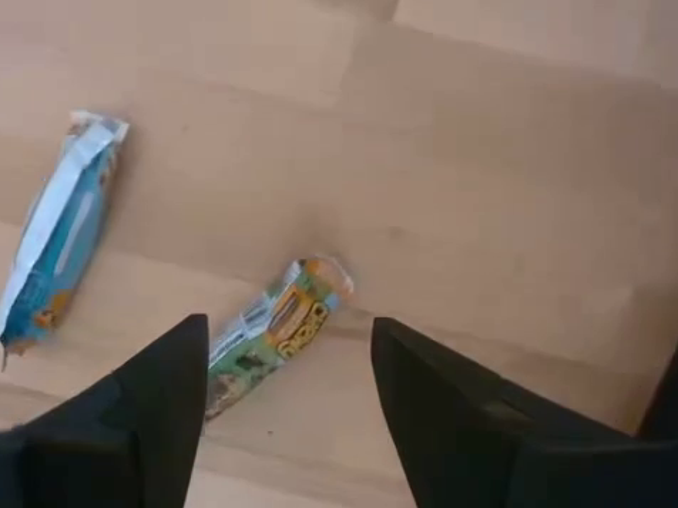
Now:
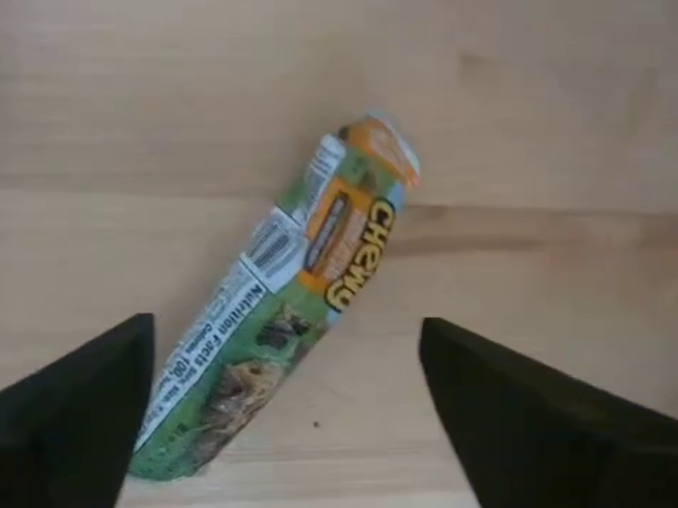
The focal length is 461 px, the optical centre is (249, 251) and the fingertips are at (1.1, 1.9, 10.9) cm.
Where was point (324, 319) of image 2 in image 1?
[274, 361]
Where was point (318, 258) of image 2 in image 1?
[275, 325]
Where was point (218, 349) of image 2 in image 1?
[215, 363]
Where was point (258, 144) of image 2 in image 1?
[260, 254]
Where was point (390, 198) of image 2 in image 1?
[327, 302]
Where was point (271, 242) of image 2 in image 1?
[257, 311]
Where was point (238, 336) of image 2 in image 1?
[226, 358]
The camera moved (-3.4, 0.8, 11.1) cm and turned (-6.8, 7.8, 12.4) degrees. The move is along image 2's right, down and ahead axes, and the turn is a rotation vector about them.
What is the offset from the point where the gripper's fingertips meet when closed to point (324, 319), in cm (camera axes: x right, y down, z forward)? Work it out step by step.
Match in image 1: (274, 361)
Lens distortion: small
Corrected for the turn = (274, 361) rotated by (6.8, -7.8, -12.4) degrees = (228, 304)
Disparity in x = 228 - 324 = -96 px
Pixels from centre = 228 - 249 = -21 px
Depth = (focal length * move right - pixels from centre * move ahead) / disparity = (461 * (-3.4) - (-21) * 11.1) / (-96) = (-1567.4 - (-233.1)) / (-96) = -1334.3 / (-96) = 13.9 cm
Right of the camera = (x - centre x) * depth / focal length = (324 - 249) * 13.9 / 461 = 2.3 cm
Down from the camera = (y - centre y) * depth / focal length = (319 - 251) * 13.9 / 461 = 2.1 cm
From the fingertips = (right, down, depth) - fingertips = (2.3, 2.1, 13.9) - (1.1, 1.9, 10.9) = (1.2, 0.2, 3.0) cm
Between the fingers? no
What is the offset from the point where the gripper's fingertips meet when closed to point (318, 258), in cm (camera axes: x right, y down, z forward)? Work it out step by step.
Match in image 1: (275, 325)
Lens distortion: small
Corrected for the turn = (275, 325) rotated by (6.8, -7.8, -12.4) degrees = (222, 270)
Disparity in x = 222 - 318 = -96 px
Pixels from centre = 222 - 249 = -27 px
Depth = (focal length * move right - pixels from centre * move ahead) / disparity = (461 * (-3.4) - (-27) * 11.1) / (-96) = (-1567.4 - (-299.7)) / (-96) = -1267.7 / (-96) = 13.2 cm
Right of the camera = (x - centre x) * depth / focal length = (318 - 249) * 13.2 / 461 = 2.0 cm
Down from the camera = (y - centre y) * depth / focal length = (258 - 251) * 13.2 / 461 = 0.2 cm
From the fingertips = (right, down, depth) - fingertips = (2.0, 0.2, 13.2) - (1.1, 1.9, 10.9) = (0.9, -1.7, 2.3) cm
Between the fingers? no
